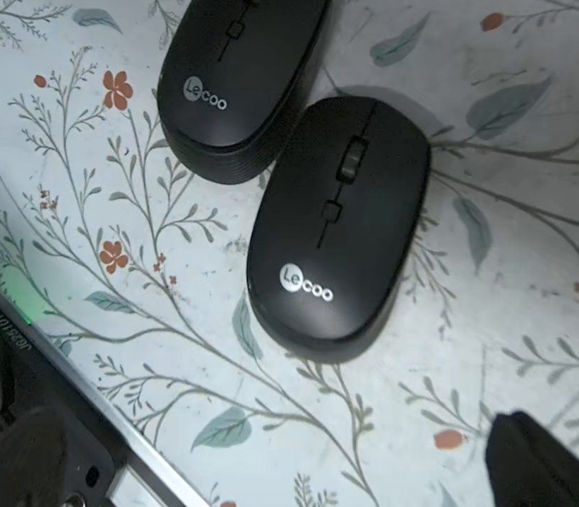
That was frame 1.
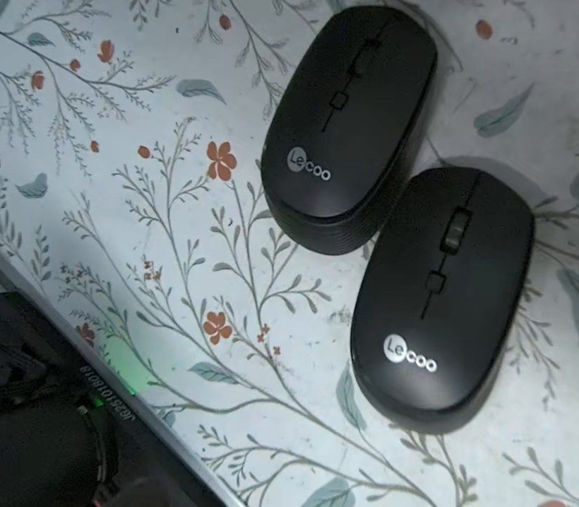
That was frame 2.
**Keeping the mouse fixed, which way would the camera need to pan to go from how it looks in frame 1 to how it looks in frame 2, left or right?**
left

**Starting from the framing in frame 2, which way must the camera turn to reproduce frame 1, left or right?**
right

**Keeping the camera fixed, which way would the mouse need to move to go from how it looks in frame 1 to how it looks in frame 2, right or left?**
right

